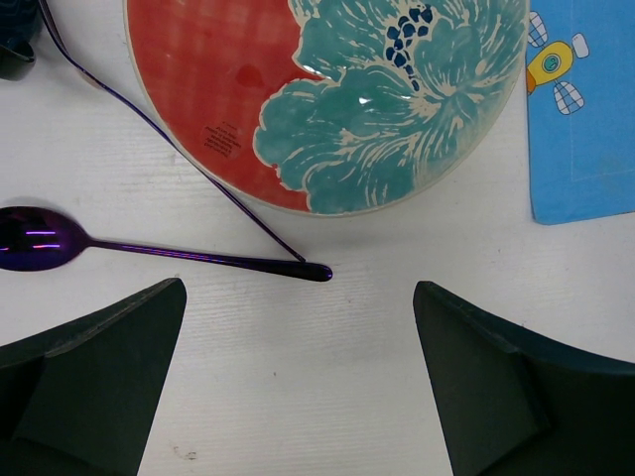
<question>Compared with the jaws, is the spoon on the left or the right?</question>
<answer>left</answer>
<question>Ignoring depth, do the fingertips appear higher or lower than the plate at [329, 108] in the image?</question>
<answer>In the image, the fingertips appear lower than the plate at [329, 108].</answer>
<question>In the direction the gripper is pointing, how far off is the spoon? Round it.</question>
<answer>0.06 m forward.</answer>
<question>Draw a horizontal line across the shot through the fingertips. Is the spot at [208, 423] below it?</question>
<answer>Yes.</answer>
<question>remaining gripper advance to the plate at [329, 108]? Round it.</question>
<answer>About 0.12 m.</answer>
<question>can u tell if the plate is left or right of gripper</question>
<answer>The answer is right.</answer>
